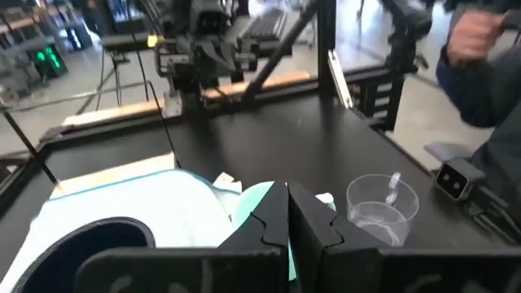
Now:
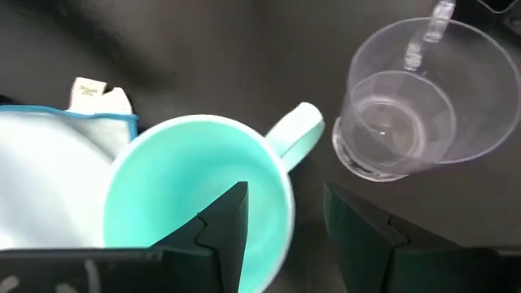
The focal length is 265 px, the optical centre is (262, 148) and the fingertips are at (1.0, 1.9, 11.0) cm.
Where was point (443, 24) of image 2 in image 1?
[395, 181]
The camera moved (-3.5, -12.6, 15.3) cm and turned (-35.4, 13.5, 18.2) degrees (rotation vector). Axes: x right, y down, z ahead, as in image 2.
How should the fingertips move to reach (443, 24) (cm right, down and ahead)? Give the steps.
In image 1: (395, 181)
Lens distortion: small
Corrected for the turn = (395, 181) rotated by (35.4, -13.5, -18.2) degrees = (314, -27)
Disparity in x = 314 - 443 = -129 px
Pixels from centre = 314 - 262 = 52 px
Depth = (focal length * move right - pixels from centre * move ahead) / disparity = (265 * (-3.5) - 52 * 15.3) / (-129) = (-927.5 - 795.6) / (-129) = -1723.1 / (-129) = 13.4 cm
Right of the camera ~ 9.3 cm
Down from the camera ~ -6.4 cm
Offset = (right, down, depth) - fingertips = (9.3, -6.4, 13.4) - (1.0, 1.9, 11.0) = (8.3, -8.3, 2.4) cm
Would closing now pinch that exact spot? no
